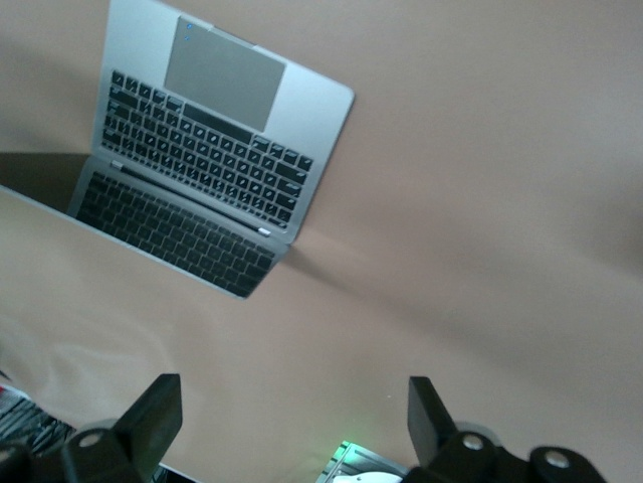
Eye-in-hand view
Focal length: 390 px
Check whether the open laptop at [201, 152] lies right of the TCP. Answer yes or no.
no
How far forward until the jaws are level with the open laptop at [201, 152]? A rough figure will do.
approximately 0.35 m
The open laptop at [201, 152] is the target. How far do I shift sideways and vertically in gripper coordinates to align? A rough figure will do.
0.14 m to the left, 0.14 m up
